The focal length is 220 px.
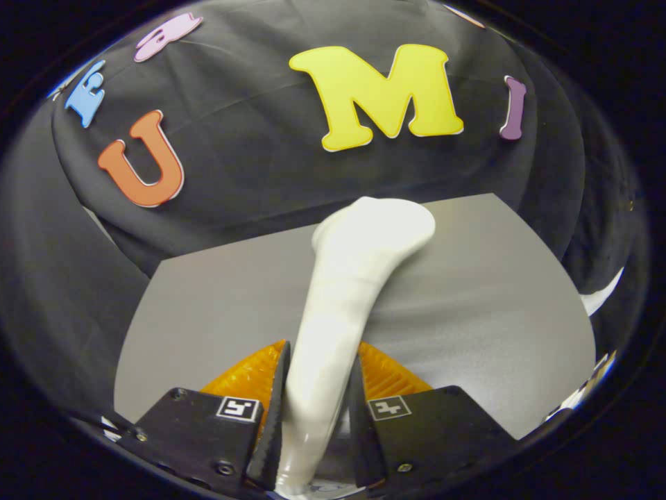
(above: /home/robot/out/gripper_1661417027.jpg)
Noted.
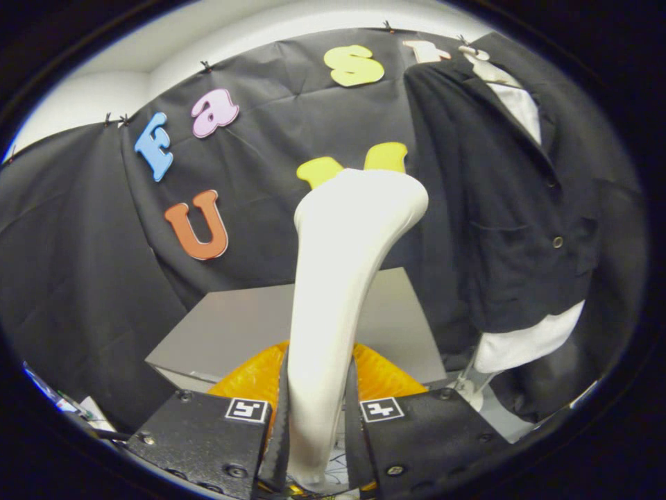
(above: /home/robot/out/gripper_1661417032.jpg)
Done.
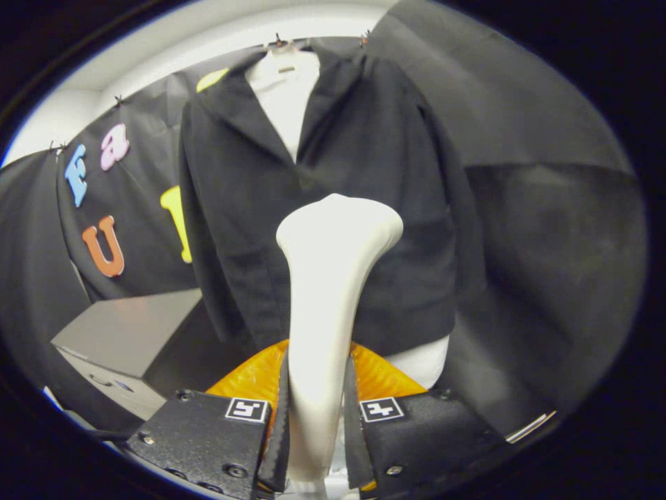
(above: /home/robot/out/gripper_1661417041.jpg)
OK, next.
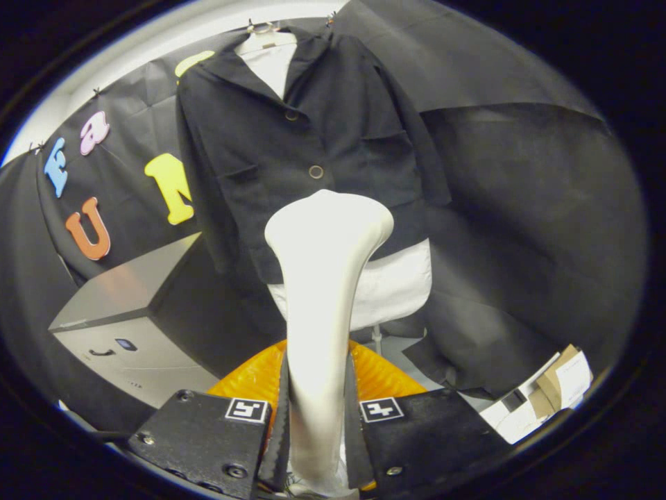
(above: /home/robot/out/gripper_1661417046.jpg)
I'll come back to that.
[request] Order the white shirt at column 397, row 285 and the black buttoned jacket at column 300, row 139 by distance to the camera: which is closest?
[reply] the black buttoned jacket
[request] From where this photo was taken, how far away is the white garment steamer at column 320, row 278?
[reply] 12.3 cm
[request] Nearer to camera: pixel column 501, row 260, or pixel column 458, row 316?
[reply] pixel column 501, row 260
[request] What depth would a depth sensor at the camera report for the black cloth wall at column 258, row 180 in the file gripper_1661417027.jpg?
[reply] 54.1 cm
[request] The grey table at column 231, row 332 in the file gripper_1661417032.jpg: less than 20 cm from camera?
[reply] no
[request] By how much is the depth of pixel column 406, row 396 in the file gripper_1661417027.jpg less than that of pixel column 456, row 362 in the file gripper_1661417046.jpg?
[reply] 67.7 cm
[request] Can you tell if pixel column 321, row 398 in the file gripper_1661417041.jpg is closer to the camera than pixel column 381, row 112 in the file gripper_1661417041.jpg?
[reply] yes
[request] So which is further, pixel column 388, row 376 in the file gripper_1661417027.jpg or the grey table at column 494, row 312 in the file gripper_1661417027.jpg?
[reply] the grey table at column 494, row 312 in the file gripper_1661417027.jpg
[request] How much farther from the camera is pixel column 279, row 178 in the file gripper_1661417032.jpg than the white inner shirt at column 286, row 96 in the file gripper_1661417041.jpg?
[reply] 46.0 cm
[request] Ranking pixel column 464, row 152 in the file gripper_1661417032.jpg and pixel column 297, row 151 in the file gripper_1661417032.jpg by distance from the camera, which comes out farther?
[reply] pixel column 297, row 151 in the file gripper_1661417032.jpg
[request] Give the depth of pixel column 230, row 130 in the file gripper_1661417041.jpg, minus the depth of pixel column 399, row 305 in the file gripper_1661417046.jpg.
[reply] -22.1 cm
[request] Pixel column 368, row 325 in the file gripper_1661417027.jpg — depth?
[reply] 15.1 cm
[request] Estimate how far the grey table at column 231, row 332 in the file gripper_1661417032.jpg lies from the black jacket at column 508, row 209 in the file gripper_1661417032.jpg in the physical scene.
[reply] 56.6 cm
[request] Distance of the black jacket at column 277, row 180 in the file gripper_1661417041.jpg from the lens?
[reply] 28.1 cm
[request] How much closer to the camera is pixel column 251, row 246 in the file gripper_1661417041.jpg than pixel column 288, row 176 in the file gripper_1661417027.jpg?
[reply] 23.0 cm
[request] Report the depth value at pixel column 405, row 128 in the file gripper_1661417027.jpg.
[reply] 43.1 cm
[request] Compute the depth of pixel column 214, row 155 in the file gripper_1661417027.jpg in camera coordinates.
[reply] 46.3 cm
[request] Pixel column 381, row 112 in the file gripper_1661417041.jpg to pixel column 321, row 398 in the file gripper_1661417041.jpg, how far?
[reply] 36.5 cm
